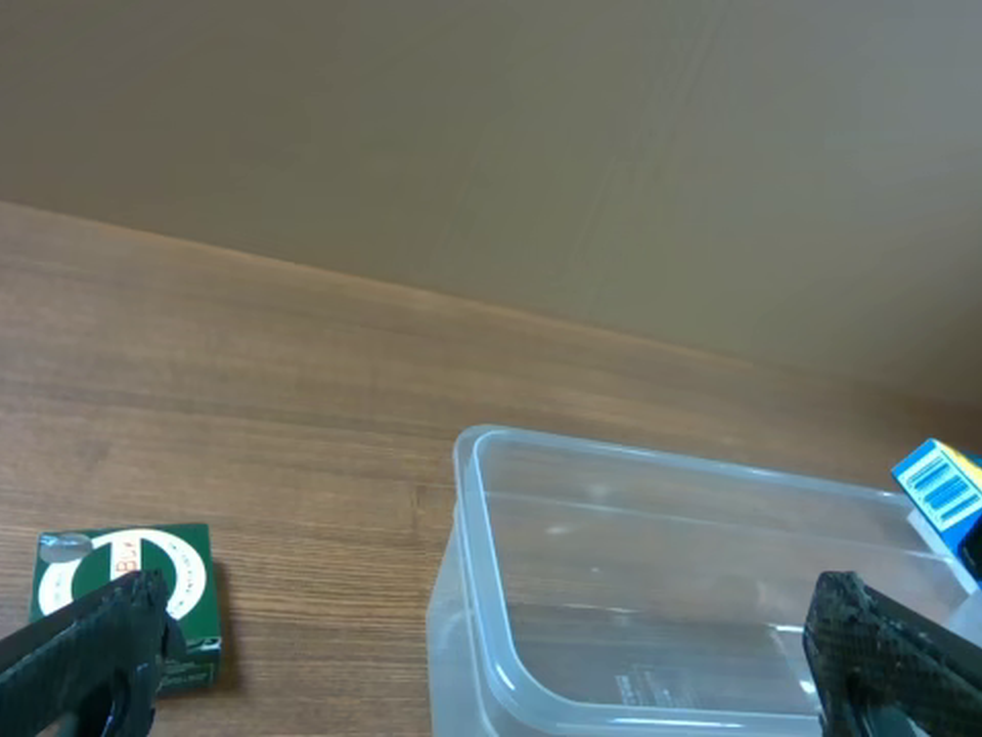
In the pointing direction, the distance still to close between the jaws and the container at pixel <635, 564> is 189 millimetres.
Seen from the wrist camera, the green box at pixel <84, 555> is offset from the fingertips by 158 millimetres left.
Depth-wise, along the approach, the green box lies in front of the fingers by 126 millimetres.
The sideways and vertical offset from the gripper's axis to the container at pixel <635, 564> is 73 millimetres right and 165 millimetres down.
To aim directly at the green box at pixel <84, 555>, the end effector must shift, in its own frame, down.
